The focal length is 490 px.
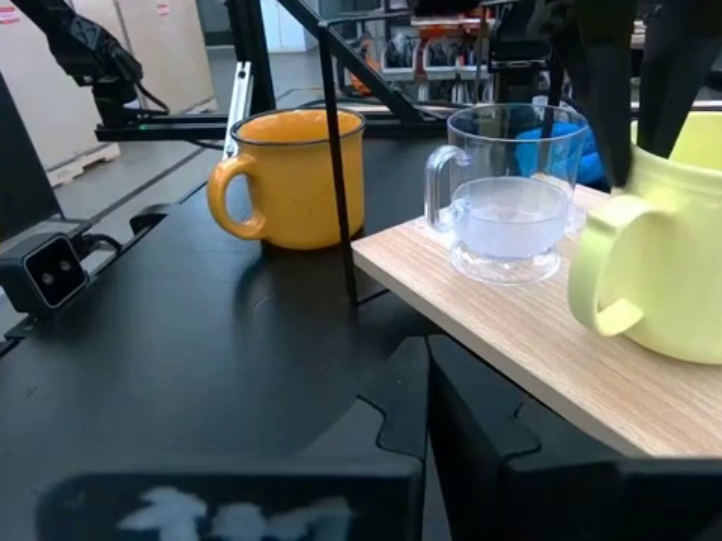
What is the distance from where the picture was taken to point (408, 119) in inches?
25.56

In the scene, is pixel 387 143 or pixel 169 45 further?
pixel 169 45

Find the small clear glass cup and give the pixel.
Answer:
[503, 187]

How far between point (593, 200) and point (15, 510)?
38.2cm

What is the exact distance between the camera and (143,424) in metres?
0.26

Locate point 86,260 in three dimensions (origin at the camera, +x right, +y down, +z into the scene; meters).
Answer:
(-0.232, -0.008, 0.421)

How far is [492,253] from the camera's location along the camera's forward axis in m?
0.26

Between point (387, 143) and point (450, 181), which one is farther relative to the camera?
point (387, 143)

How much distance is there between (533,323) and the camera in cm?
23.6

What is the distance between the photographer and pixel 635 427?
0.587ft

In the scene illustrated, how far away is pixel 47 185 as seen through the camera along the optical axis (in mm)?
2317

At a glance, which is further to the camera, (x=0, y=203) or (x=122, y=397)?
(x=0, y=203)

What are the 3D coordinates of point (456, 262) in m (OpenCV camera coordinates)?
(0.057, -0.005, 0.289)

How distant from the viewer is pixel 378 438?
0.06m

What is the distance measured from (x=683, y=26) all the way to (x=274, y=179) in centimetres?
27.0

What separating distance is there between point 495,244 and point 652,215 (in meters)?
0.09

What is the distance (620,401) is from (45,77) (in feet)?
9.99

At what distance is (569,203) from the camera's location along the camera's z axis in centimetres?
25.1
